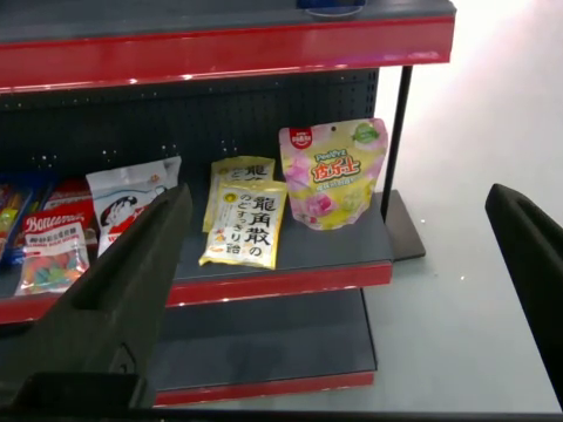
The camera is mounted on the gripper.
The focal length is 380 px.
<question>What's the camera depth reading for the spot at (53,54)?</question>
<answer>34.4 centimeters</answer>
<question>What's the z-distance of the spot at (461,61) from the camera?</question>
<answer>186.0 centimeters</answer>
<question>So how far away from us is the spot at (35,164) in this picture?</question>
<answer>84.2 centimeters</answer>
